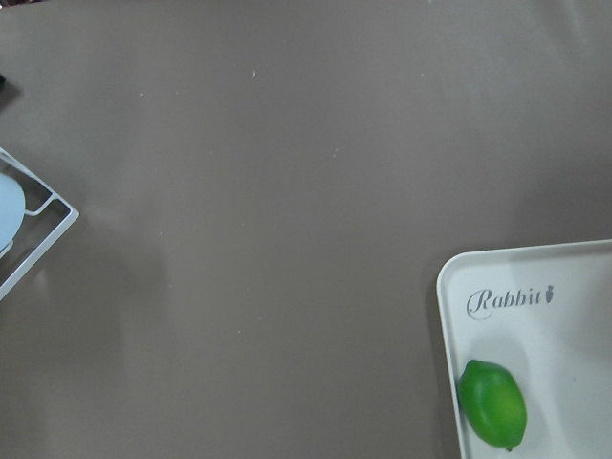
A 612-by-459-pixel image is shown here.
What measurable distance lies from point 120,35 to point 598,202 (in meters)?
0.53

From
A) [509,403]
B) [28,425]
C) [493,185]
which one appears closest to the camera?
[509,403]

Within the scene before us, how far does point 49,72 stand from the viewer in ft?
1.54

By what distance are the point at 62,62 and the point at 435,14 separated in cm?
41.2

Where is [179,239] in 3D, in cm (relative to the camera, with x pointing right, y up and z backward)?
(-12.4, -0.7, -43.2)

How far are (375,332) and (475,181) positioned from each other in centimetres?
18.6

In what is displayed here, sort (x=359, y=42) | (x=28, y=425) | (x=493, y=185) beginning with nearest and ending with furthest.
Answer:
(x=28, y=425) < (x=493, y=185) < (x=359, y=42)

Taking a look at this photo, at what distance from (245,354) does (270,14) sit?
365 mm

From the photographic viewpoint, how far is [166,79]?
1.550 feet

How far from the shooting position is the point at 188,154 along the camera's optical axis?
0.45 metres

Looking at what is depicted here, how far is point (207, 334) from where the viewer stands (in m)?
0.41

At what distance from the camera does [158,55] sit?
479 millimetres

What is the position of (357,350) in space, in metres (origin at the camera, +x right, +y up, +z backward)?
(0.047, -0.110, -0.412)

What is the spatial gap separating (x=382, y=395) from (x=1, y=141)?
0.45m

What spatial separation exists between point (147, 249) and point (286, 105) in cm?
20.4

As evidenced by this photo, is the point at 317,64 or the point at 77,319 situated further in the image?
the point at 317,64

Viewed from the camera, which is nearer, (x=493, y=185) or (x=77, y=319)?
(x=77, y=319)

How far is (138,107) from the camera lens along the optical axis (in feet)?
1.52

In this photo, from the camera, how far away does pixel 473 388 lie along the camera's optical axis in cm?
36.8

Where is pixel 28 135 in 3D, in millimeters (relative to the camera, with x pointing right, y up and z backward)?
(-285, 99, -453)

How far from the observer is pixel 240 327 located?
0.41 metres

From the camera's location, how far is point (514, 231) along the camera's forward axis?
0.44 metres

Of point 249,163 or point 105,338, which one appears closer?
point 105,338
